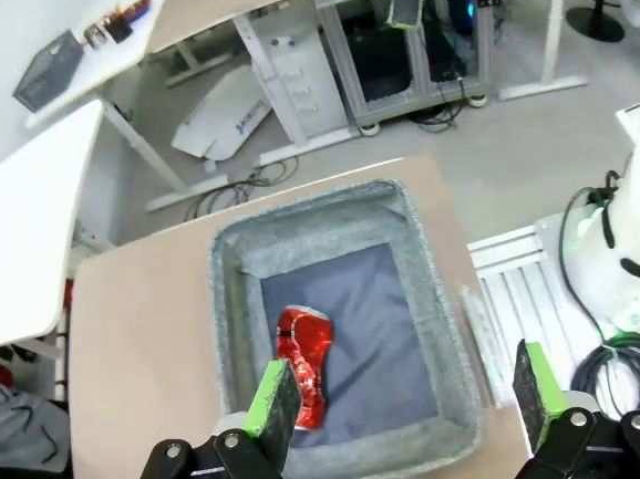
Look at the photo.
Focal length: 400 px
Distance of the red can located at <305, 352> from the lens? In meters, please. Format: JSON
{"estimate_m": 0.39}

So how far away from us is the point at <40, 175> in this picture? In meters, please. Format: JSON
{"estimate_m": 0.81}

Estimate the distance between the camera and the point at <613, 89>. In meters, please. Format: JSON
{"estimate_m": 1.43}

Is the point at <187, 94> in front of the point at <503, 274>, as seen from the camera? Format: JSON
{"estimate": false}

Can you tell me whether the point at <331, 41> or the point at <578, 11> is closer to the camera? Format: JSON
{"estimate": "point at <331, 41>"}

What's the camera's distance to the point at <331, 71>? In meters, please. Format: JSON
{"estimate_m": 1.48}

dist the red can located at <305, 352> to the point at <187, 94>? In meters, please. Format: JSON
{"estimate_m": 2.22}

